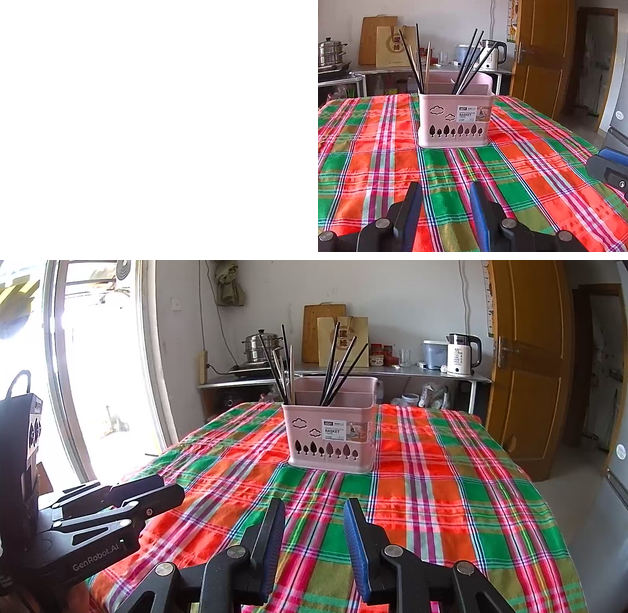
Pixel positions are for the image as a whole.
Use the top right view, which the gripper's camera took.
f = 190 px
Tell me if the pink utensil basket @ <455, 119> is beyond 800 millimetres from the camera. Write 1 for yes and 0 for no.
0
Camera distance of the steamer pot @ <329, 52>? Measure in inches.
39.9 inches
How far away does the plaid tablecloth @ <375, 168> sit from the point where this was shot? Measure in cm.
28.2 centimetres
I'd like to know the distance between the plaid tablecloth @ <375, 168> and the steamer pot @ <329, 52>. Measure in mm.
1282 millimetres
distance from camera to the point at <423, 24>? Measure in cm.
148.4 centimetres
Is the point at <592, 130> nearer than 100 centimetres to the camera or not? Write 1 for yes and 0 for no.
0
